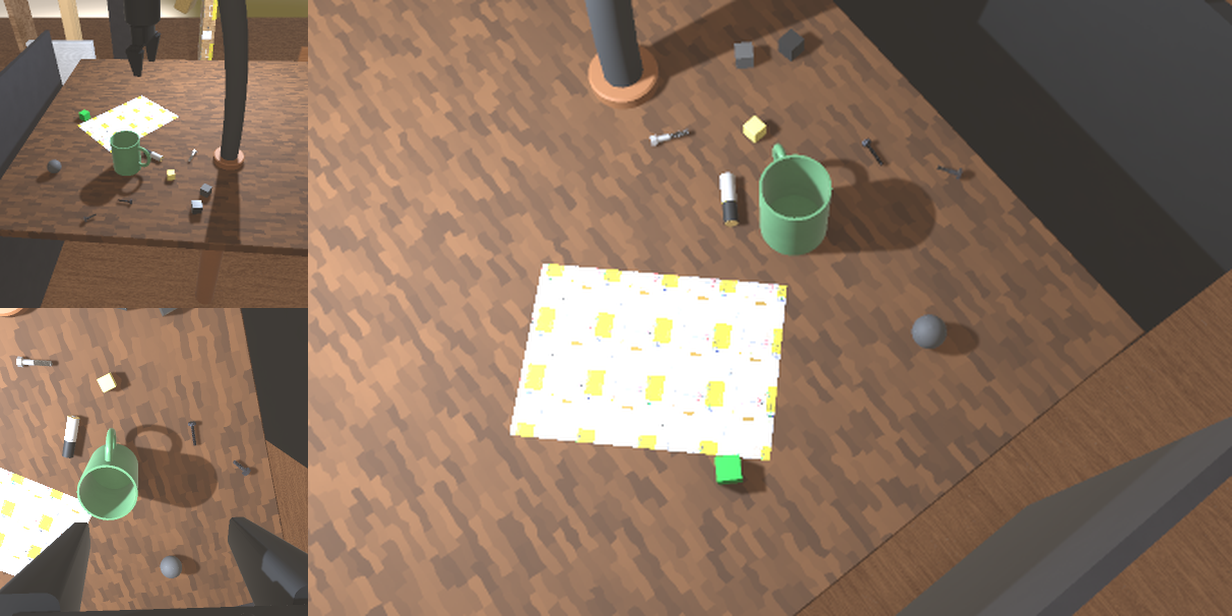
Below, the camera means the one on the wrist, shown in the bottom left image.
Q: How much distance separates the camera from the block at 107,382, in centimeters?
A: 42.7 centimeters
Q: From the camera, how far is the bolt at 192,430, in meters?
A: 0.469 meters
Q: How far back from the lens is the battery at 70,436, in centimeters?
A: 45.2 centimeters
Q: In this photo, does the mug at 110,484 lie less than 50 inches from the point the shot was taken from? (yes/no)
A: yes
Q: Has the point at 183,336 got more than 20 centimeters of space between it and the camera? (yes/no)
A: yes
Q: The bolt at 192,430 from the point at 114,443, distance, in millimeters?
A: 123 millimeters
